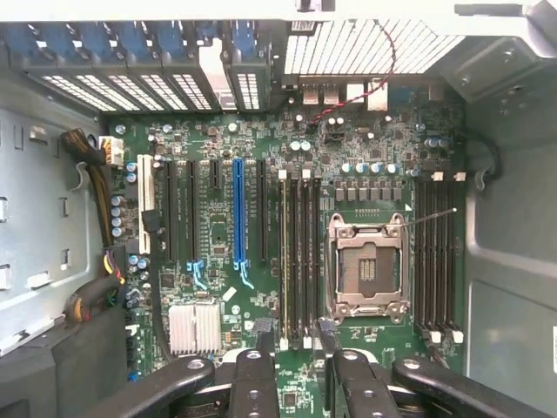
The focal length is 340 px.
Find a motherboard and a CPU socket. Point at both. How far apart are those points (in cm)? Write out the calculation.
Motherboard: at (291, 219), depth: about 30.9 cm
CPU socket: at (366, 266), depth: about 31.2 cm
Offset in the image plane: about 8.1 cm
Depth offset = 31.2 - 30.9 = 0.3 cm
Distance = sqrt(offset in the image plane^2 + depth offset^2) = sqrt(8.1^2 + 0.3^2) = 8.1 cm
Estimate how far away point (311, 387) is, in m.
0.32
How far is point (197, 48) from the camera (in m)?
0.20
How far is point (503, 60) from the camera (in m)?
0.20
